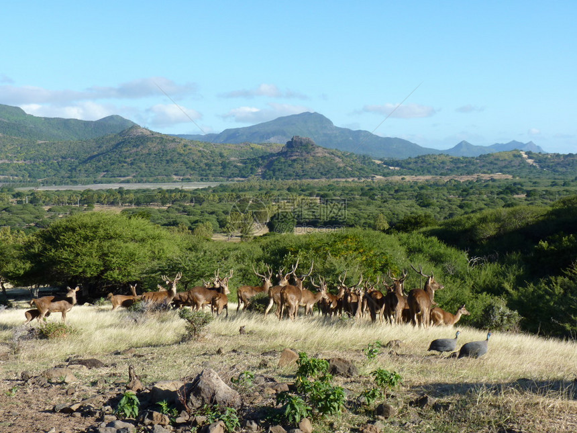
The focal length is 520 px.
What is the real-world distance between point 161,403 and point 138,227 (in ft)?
104

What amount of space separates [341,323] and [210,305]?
18.4ft

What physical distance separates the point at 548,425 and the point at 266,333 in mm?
7216

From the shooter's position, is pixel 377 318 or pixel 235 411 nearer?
pixel 235 411

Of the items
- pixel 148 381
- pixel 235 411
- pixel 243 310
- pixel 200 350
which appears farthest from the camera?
pixel 243 310

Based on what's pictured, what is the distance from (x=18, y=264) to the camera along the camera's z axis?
37.0 meters

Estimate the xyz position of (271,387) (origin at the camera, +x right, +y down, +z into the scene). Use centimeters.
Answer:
(-25, 246, 752)

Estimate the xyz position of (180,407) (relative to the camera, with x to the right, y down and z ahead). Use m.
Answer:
(-1.40, 2.48, 6.77)

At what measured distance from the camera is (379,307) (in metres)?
16.1

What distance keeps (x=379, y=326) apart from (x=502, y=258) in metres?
33.2

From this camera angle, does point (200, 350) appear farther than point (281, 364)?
Yes

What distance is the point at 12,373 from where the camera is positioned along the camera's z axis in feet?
28.8

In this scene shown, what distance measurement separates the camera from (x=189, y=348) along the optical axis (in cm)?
1069

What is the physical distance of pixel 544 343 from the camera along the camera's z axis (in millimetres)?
12828

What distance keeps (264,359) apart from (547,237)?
4159cm

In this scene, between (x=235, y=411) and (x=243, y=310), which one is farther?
(x=243, y=310)

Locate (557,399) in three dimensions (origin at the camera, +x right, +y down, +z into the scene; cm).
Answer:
(356, 242, 693)

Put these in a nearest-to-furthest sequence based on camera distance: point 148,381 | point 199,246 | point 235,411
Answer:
point 235,411 < point 148,381 < point 199,246

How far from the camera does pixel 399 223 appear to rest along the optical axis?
67062 mm

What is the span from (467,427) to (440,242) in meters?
41.7

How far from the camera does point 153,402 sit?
7043mm

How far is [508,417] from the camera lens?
21.1ft

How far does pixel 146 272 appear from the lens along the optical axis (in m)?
29.6
